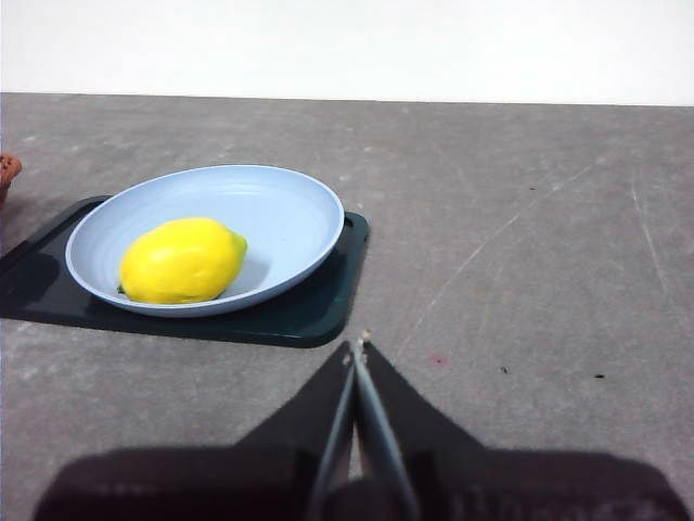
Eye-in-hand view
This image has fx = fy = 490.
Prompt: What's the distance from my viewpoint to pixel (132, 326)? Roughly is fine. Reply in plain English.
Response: About 31 cm from the camera.

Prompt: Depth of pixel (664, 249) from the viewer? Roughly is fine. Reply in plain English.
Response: Roughly 38 cm from the viewpoint.

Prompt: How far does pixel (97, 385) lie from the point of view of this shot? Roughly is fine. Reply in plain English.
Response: I'd estimate 28 cm.

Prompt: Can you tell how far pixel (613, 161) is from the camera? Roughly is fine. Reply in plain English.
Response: Maybe 52 cm.

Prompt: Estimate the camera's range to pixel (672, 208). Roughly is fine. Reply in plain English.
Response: It's about 44 cm away.

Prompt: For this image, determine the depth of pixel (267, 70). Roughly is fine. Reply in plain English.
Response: Roughly 72 cm.

